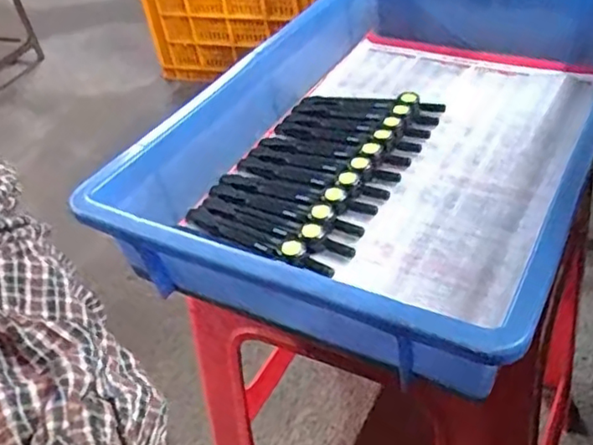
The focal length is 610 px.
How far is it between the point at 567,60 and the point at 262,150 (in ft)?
1.00

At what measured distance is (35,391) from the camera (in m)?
0.22

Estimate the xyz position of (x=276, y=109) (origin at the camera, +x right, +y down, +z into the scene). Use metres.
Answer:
(-0.017, -0.103, 0.565)

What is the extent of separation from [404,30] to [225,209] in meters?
0.37

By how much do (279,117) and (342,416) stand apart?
0.49 metres

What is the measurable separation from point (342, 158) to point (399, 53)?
0.22 metres

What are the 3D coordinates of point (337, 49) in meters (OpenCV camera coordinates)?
(0.044, -0.181, 0.642)

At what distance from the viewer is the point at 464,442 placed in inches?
19.15

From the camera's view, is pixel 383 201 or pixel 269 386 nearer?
pixel 383 201

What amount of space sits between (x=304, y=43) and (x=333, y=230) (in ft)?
0.78

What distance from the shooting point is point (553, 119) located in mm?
500

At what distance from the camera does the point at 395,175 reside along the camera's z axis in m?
0.48

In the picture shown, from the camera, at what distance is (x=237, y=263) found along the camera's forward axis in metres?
0.34

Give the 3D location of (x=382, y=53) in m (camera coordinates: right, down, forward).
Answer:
(0.094, -0.184, 0.660)

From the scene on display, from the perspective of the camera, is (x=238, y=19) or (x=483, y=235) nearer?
(x=483, y=235)

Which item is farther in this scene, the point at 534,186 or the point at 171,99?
the point at 171,99

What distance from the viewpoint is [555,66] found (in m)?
0.57

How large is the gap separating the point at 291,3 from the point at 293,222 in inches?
49.24

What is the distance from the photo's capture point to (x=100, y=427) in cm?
21.5

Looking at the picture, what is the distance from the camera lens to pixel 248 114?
55.0 cm

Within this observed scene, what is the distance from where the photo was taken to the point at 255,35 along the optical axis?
64.48 inches

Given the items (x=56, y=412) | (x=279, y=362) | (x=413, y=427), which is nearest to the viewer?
(x=56, y=412)

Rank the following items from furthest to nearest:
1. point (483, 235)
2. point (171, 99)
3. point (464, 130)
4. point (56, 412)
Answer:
point (171, 99) > point (464, 130) > point (483, 235) > point (56, 412)
